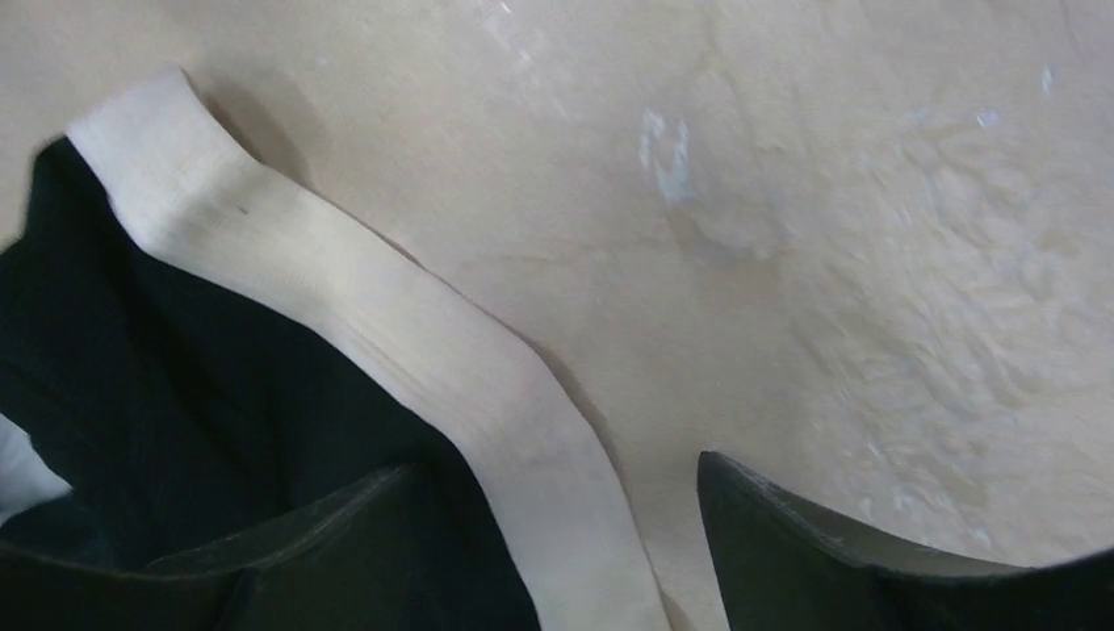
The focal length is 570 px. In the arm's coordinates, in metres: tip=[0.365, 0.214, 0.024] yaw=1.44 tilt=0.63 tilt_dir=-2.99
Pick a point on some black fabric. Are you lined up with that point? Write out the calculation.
Black fabric: pixel (195, 410)
Going straight down, the gripper lands at: (566, 448)
Gap right in the image: about -0.091 m
Gap up in the image: about 0.014 m
Image right, in the arm's axes = (cos(yaw), sin(yaw)) = (cos(1.44), sin(1.44)) = (0.130, 0.991)
Image up, in the arm's axes = (-sin(yaw), cos(yaw)) = (-0.991, 0.130)
Move = gap right * image right + gap up * image up = -0.091 * (0.130, 0.991) + 0.014 * (-0.991, 0.130) = (-0.026, -0.088) m
New position = tip + move = (0.365, 0.214) + (-0.026, -0.088) = (0.339, 0.126) m
Distance to move = sqrt((-0.026)^2 + (-0.088)^2) = 0.092 m
Lined up (within 0.02 m)? 0.092 >= 0.02, so no
